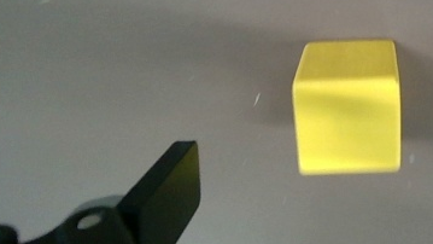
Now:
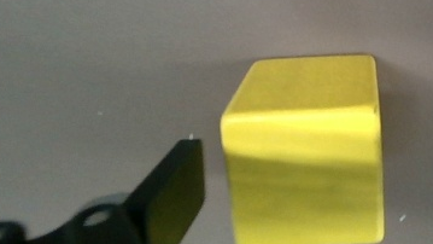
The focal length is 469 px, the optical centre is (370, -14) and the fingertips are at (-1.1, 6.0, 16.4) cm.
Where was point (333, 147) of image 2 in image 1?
[367, 104]
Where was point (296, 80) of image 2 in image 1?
[340, 58]
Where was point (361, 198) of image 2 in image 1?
[385, 139]
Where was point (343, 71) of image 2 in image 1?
[372, 52]
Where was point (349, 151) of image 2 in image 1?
[378, 107]
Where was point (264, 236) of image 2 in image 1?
[319, 162]
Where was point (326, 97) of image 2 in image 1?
[362, 70]
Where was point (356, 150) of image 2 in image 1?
[383, 106]
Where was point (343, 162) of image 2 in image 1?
[373, 113]
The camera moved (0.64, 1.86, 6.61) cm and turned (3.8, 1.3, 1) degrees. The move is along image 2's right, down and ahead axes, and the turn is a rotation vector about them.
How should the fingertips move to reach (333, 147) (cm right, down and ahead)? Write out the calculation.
In image 1: (367, 104)
Lens distortion: small
With the camera's turn undone = (367, 104) rotated by (-3.8, -1.3, -1) degrees = (359, 138)
Shift in x = 359 - 333 = 26 px
Pixels from centre = 359 - 370 = -11 px
Depth = (focal length · move right - pixels from centre · move ahead) / shift = (469 · 0.64 - (-11) · 6.61) / 26 = (300.16 - (-72.71)) / 26 = 372.87 / 26 = 14.3 cm
Right of the camera = (x - centre x) · depth / focal length = (333 - 370) · 14.3 / 469 = -1.1 cm
Down from the camera = (y - centre y) · depth / focal length = (147 - (-14)) · 14.3 / 469 = 4.9 cm
Offset = (right, down, depth) - fingertips = (-1.1, 4.9, 14.3) - (-1.1, 6.0, 16.4) = (0.0, -1.1, -2.1) cm
Between the fingers? maybe
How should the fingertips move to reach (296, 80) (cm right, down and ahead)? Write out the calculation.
In image 1: (340, 58)
Lens distortion: small
With the camera's turn undone = (340, 58) rotated by (-3.8, -1.3, -1) degrees = (330, 91)
Shift in x = 330 - 296 = 34 px
Pixels from centre = 330 - 370 = -40 px
Depth = (focal length · move right - pixels from centre · move ahead) / shift = (469 · 0.64 - (-40) · 6.61) / 34 = (300.16 - (-264.4)) / 34 = 564.56 / 34 = 16.6 cm
Right of the camera = (x - centre x) · depth / focal length = (296 - 370) · 16.6 / 469 = -2.6 cm
Down from the camera = (y - centre y) · depth / focal length = (80 - (-14)) · 16.6 / 469 = 3.3 cm
Offset = (right, down, depth) - fingertips = (-2.6, 3.3, 16.6) - (-1.1, 6.0, 16.4) = (-1.5, -2.7, 0.2) cm
Between the fingers? no
